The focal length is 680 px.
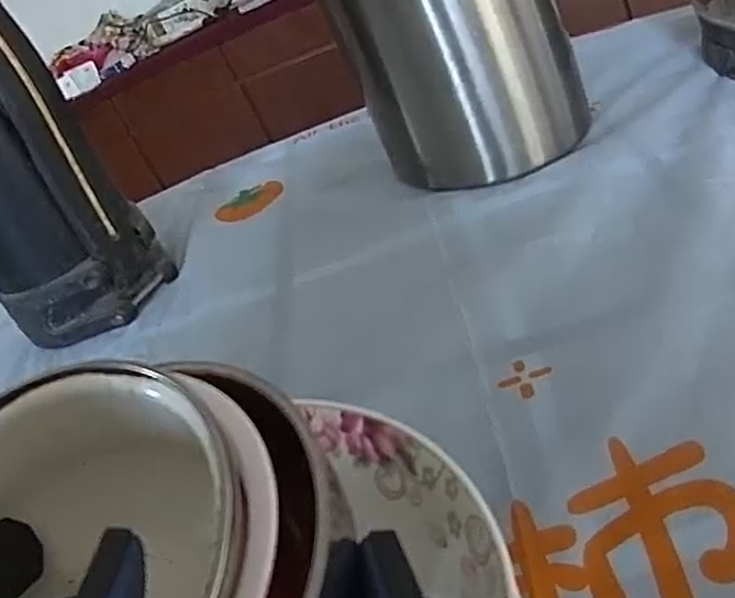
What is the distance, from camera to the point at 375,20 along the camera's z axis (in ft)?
1.11

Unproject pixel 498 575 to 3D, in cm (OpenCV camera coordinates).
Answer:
(2.8, 5.4, 12.5)

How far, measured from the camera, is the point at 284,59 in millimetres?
1956

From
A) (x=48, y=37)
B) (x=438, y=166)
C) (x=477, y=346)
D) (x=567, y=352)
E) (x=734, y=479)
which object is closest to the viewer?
(x=734, y=479)

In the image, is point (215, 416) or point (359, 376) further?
point (359, 376)

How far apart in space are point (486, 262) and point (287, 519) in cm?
22.0

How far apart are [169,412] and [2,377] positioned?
345 mm

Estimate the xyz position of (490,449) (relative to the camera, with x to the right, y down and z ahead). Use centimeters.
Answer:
(4.2, 4.9, 21.9)

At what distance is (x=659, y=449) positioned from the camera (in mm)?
193

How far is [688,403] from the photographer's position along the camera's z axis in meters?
0.20

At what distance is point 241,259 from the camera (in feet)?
1.33

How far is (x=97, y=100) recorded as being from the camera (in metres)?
1.99

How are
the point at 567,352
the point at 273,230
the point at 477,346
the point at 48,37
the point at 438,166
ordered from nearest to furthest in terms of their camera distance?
the point at 567,352
the point at 477,346
the point at 438,166
the point at 273,230
the point at 48,37

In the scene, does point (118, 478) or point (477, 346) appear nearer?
point (118, 478)

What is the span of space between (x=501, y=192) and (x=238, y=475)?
27.5 cm

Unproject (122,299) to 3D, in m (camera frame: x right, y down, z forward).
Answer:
(-0.149, -0.001, 0.393)

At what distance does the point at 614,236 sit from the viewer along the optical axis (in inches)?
11.30

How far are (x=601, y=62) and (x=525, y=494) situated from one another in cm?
37.4

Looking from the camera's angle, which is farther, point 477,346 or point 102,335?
point 102,335

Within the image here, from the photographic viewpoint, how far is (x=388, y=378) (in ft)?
0.88

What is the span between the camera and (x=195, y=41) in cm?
191.4

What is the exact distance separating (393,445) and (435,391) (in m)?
0.08

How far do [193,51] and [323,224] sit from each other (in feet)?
5.76
